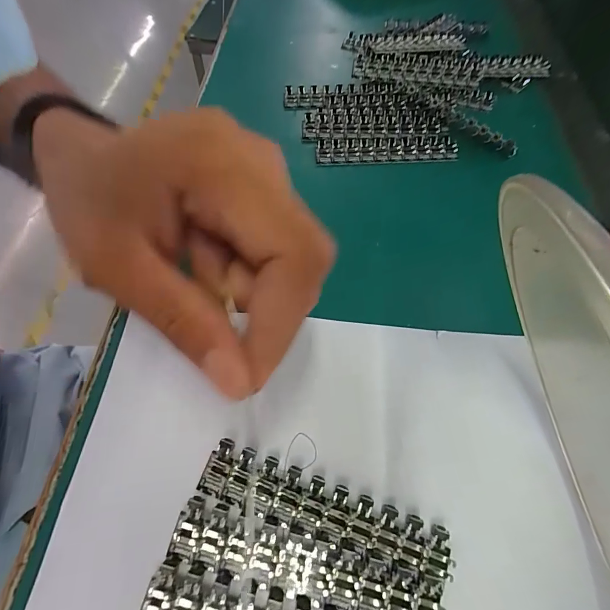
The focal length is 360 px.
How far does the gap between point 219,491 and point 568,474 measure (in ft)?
0.52

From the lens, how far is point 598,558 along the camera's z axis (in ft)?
0.49

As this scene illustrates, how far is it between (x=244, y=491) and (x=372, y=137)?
26.1 centimetres

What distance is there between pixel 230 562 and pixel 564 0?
84.7 centimetres

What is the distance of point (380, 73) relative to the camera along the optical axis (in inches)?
12.40

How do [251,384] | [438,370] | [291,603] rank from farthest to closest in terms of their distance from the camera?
[438,370] > [291,603] > [251,384]

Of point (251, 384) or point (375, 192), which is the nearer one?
point (251, 384)

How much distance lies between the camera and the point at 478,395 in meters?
0.19

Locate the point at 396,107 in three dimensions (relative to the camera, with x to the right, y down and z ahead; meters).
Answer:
(0.076, -0.165, 0.299)

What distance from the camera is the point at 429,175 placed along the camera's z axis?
0.28 metres

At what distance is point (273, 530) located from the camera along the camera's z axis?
15.3 cm

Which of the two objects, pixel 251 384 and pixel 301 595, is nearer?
pixel 251 384

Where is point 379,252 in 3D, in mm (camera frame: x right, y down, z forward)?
(70, -49, 336)

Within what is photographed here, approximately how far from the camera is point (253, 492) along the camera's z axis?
0.16 m

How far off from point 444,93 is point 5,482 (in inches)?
18.82

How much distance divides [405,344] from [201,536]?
133 mm

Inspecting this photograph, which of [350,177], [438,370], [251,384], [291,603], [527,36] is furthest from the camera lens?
[527,36]

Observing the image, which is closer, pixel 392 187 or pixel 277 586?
pixel 277 586

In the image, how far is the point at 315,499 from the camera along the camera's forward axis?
15.7cm

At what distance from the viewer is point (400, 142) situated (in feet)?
0.92

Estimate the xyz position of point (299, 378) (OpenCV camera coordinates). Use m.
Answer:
(-0.003, 0.038, 0.184)

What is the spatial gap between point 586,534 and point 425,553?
0.07 m

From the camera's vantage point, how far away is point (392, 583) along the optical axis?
14.5 cm
